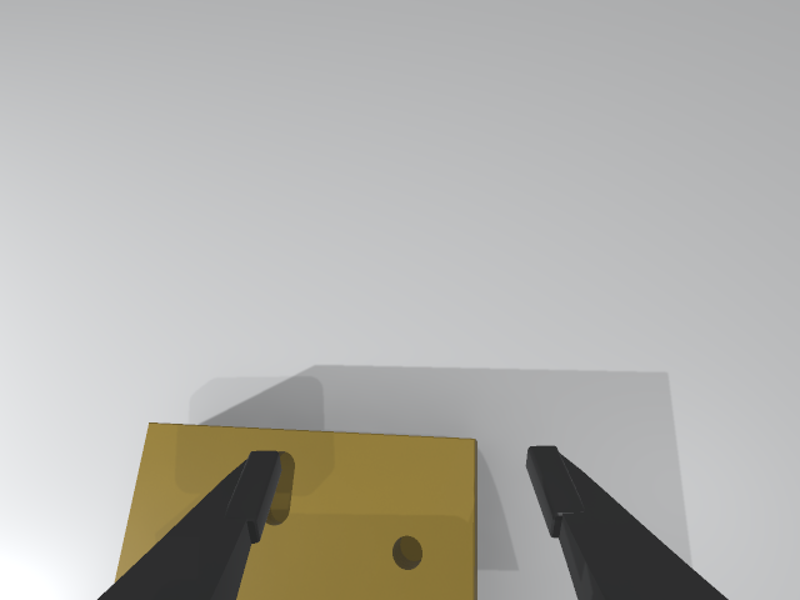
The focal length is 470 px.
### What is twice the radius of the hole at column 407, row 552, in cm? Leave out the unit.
1

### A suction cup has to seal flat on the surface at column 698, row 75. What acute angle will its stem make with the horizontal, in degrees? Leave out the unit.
90

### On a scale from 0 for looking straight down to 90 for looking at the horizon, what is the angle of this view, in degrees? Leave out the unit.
22

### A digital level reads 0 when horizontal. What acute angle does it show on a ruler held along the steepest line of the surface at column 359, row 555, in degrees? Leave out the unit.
0

